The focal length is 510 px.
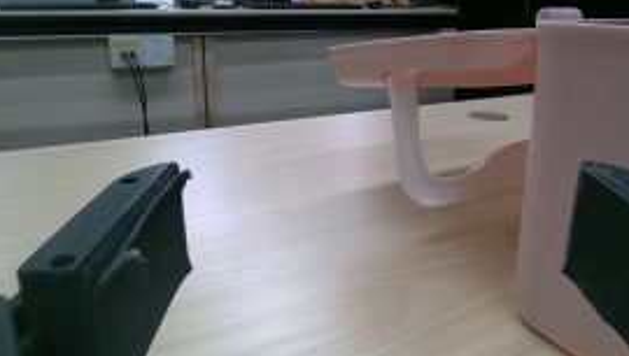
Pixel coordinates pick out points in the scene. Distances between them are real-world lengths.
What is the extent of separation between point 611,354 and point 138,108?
107.5cm

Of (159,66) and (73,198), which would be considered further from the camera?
(159,66)

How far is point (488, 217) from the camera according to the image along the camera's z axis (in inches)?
13.80

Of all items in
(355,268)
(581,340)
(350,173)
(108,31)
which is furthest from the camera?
(108,31)

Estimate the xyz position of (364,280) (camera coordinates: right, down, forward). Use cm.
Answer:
(2.7, 5.6, 27.8)

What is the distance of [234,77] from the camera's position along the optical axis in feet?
3.893

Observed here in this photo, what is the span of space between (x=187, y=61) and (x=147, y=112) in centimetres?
14.4

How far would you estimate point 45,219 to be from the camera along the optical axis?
0.347m

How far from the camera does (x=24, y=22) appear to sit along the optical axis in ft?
3.209

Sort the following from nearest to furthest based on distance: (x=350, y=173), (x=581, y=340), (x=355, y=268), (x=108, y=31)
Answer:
(x=581, y=340)
(x=355, y=268)
(x=350, y=173)
(x=108, y=31)

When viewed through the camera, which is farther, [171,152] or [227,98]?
[227,98]

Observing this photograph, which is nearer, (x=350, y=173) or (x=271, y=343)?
(x=271, y=343)

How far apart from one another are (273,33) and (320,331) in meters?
1.043

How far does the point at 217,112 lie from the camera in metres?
1.199

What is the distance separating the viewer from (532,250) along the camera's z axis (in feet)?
0.730

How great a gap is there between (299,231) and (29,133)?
0.935 meters

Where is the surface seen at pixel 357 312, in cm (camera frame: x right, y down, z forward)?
(2.1, 6.6, 25.0)

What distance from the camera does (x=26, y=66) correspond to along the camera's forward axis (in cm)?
101.1

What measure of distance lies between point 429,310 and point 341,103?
109.7cm

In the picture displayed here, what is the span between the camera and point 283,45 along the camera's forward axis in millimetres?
1209

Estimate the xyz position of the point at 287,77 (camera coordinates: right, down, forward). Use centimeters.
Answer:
(-6.5, -24.7, 123.7)

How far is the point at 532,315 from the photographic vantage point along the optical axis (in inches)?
9.13

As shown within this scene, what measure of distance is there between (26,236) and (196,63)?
871 millimetres
